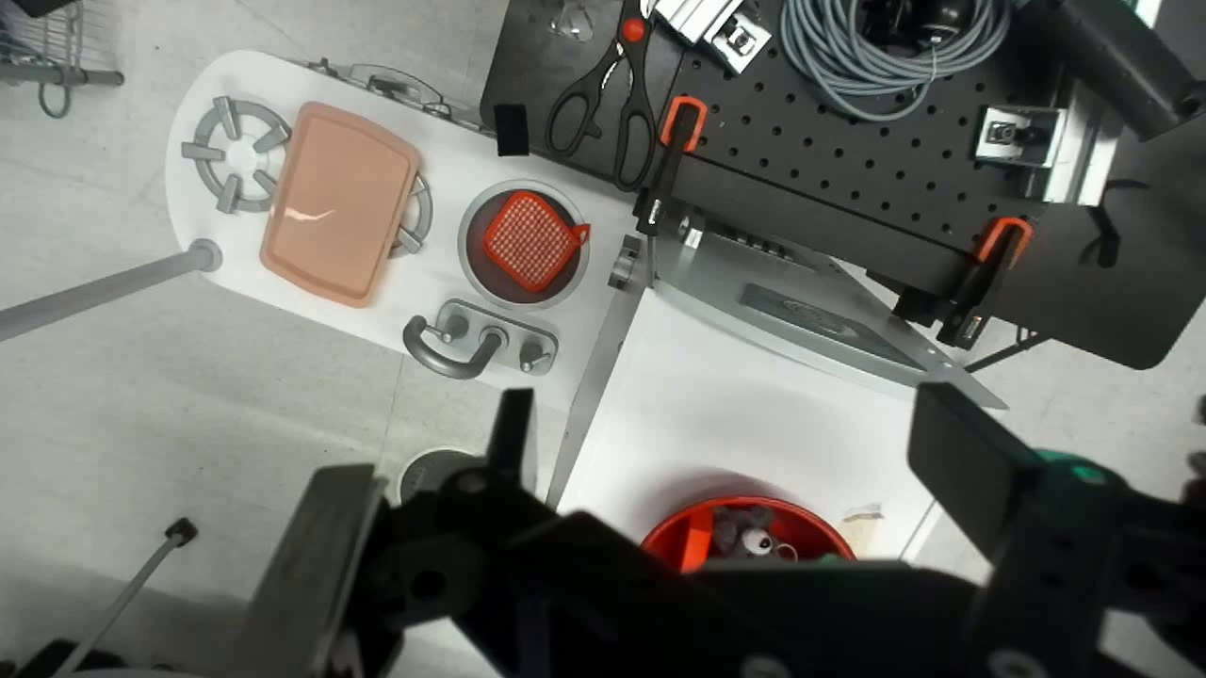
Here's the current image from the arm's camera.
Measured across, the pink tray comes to 6.0 inches.
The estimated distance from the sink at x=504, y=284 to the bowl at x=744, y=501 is 20.4 inches.
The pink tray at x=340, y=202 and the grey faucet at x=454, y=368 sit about 10.4 inches from each other.
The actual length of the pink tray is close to 8.9 inches.
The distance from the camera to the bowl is 17.7 inches.
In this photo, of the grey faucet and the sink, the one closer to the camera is the grey faucet.
